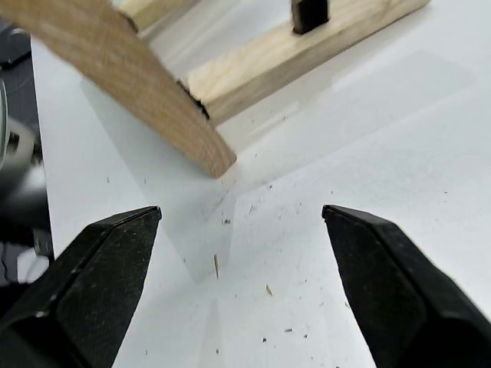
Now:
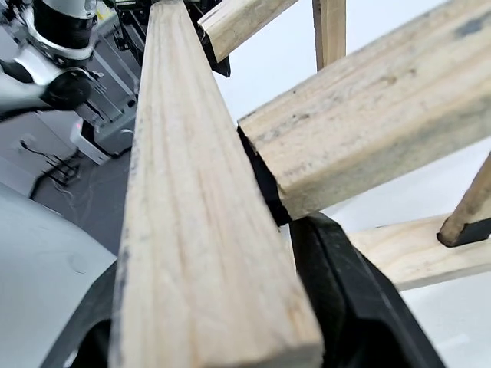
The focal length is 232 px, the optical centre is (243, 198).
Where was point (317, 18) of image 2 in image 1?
out of view
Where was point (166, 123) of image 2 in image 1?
out of view
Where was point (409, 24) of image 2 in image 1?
out of view
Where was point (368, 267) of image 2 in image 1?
on the gripper
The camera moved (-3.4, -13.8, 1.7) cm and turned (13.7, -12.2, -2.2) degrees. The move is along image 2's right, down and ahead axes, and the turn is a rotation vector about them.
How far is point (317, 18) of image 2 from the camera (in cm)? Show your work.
In image 1: out of view, so can't triangulate
Depth: about 14.2 cm
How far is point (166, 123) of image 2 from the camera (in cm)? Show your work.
In image 1: out of view, so can't triangulate
Depth: about 7.6 cm
